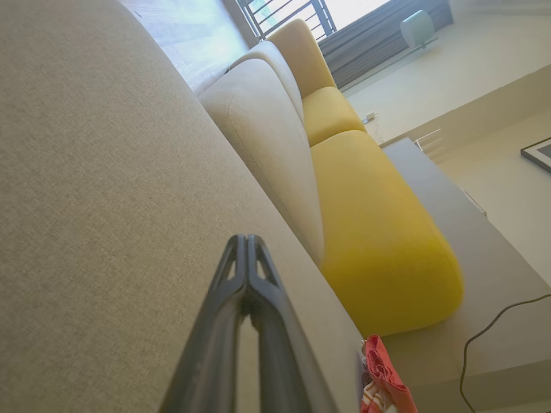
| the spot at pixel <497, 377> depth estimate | 0.75 metres |
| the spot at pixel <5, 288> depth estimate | 0.12 metres |
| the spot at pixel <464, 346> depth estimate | 0.82 metres |
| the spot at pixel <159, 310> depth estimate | 0.19 metres |
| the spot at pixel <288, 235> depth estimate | 0.49 metres |
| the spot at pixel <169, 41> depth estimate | 1.25 metres |
